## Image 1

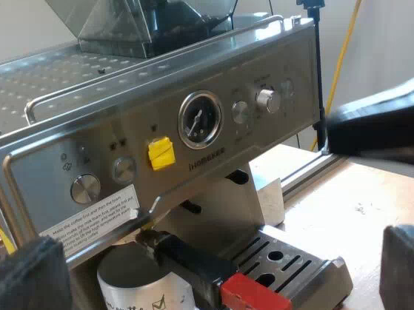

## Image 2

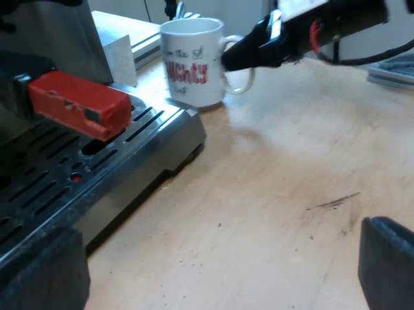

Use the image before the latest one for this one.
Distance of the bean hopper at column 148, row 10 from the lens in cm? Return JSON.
{"result_cm": 38.3}

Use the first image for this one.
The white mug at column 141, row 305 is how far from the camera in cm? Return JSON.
{"result_cm": 38.6}

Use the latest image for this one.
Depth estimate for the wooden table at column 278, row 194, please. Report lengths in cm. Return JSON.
{"result_cm": 40.1}

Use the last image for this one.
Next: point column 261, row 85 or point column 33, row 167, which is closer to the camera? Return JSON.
{"result": "point column 33, row 167"}

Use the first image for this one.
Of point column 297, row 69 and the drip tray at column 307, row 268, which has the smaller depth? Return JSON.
{"result": "point column 297, row 69"}

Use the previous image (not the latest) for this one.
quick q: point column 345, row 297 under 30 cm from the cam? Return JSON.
{"result": false}

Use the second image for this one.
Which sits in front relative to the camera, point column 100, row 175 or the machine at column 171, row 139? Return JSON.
{"result": "point column 100, row 175"}

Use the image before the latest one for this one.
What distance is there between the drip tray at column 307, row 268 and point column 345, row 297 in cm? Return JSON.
{"result_cm": 6.8}

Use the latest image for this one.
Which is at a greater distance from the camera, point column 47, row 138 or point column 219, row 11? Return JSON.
{"result": "point column 219, row 11"}

